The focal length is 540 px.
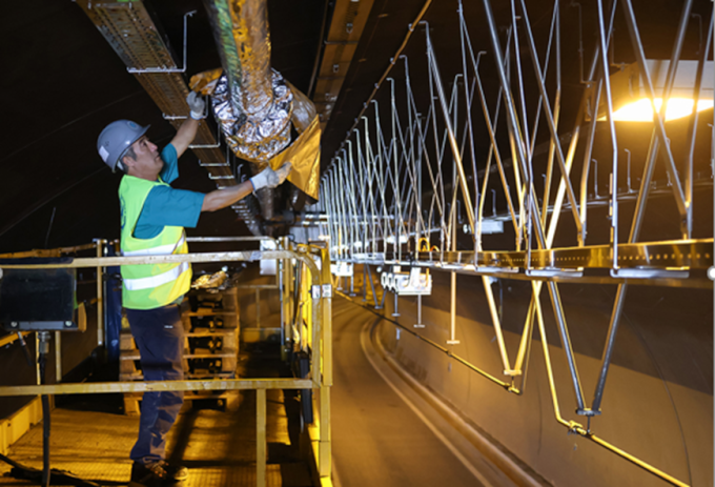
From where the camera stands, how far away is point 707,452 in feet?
15.2

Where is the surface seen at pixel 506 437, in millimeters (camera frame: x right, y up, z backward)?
(2322, -3020, -8375)

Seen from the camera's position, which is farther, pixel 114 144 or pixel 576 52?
pixel 576 52

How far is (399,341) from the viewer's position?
48.4ft

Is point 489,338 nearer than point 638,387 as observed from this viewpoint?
No

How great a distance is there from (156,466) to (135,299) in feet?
3.24

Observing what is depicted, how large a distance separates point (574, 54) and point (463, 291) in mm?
5292

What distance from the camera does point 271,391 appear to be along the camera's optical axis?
607 cm

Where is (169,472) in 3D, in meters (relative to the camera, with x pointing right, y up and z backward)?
(-1.13, -1.37, -3.22)

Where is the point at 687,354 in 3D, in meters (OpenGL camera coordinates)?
(2.95, -1.00, -4.81)

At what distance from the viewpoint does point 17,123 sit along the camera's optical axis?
535 centimetres

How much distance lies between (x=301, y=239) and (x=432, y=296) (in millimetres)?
16451

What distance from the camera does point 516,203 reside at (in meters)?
7.48

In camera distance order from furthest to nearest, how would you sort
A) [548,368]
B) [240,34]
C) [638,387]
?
[638,387], [548,368], [240,34]

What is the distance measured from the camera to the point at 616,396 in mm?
5902

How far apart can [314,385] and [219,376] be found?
2.80 meters

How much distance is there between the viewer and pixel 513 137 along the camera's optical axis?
3529mm

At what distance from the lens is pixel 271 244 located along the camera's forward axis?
17.1 m

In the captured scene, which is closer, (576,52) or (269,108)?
(269,108)

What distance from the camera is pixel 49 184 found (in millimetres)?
7258

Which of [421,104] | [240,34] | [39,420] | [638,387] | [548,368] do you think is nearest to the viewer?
[240,34]

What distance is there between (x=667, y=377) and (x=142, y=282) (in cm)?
479

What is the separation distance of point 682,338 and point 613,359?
1185mm
